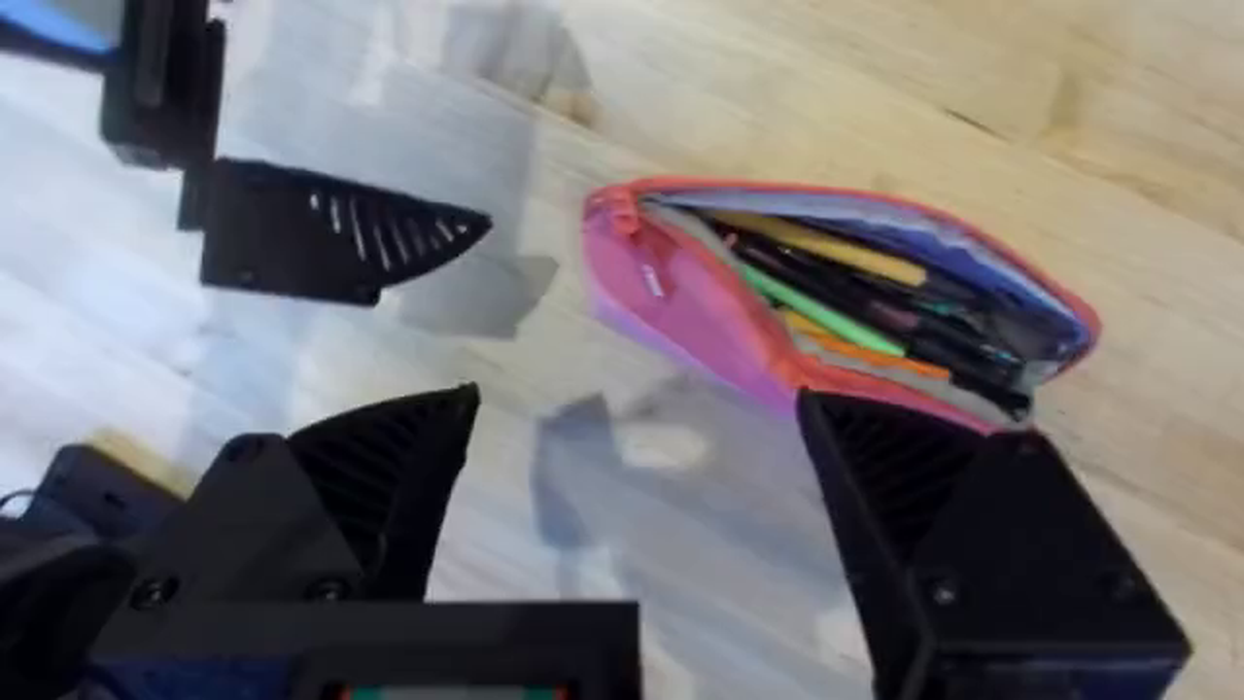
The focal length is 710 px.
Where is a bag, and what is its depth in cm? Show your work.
Position in the image: (830, 290)
Opposite edges: (592, 274), (1100, 332)
Size in the image = √((1100 - 592)² + (332 - 274)²) = 511 px
Actual size ≈ 21.5 cm
Depth = focal length × actual size / size in the image = 710 × 21.5 / 511 = 29.9 cm
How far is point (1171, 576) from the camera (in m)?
0.342
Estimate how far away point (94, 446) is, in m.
0.402
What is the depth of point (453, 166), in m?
0.394
